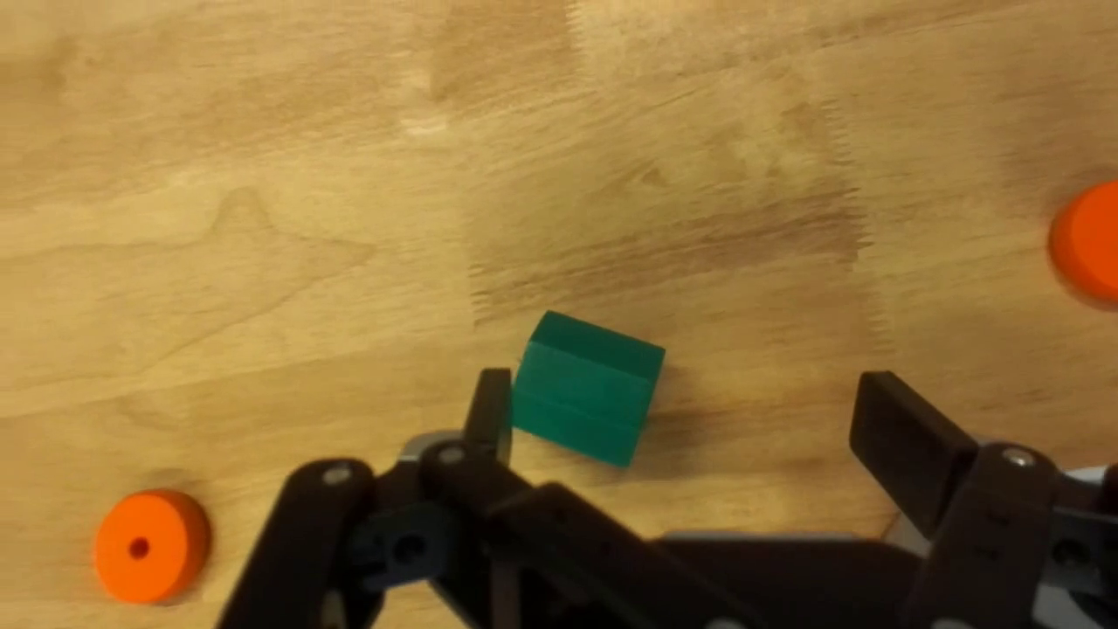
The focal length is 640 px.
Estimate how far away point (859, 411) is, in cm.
15.8
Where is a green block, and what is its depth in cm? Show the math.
Position in the image: (588, 374)
Edges: (520, 366), (647, 409)
Size in the image = sqrt((647 - 520)**2 + (409 - 366)**2) = 134 px
Actual size ~ 3.7 cm
Distance = focal length * actual size / size in the image = 640 * 3.7 / 134 = 17.7 cm
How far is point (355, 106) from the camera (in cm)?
24.4
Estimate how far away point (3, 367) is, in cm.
24.6
